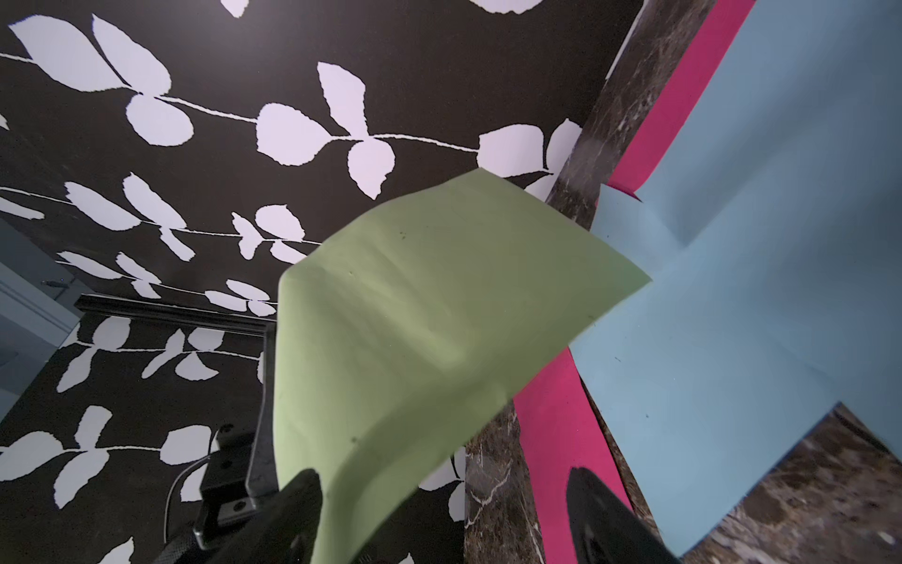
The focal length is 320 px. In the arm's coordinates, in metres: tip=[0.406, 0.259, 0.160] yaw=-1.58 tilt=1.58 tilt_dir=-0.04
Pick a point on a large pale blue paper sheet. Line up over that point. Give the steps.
Large pale blue paper sheet: pixel (759, 332)
Going straight down, the gripper lands at: (890, 522)
Gap right in the picture ≈ 0.028 m, after correcting for the viewing angle (in raw pixels, the point is left of the landing spot)
Gap up in the picture ≈ 0.063 m
Picture right, in the arm's axes = (cos(yaw), sin(yaw)) = (cos(-1.58), sin(-1.58)) = (-0.009, -1.000)
Picture up, in the arm's axes = (-sin(yaw), cos(yaw)) = (1.000, -0.009)
Move = gap right · picture right + gap up · picture up = 0.028 · (-0.009, -1.000) + 0.063 · (1.000, -0.009) = (0.063, -0.029) m
Target = tip + move = (0.406, 0.259) + (0.063, -0.029) = (0.469, 0.230) m
Distance to move = √(0.063² + (-0.029)²) = 0.069 m
Already lined up (within 0.02 m)? 0.069 ≥ 0.02, so no
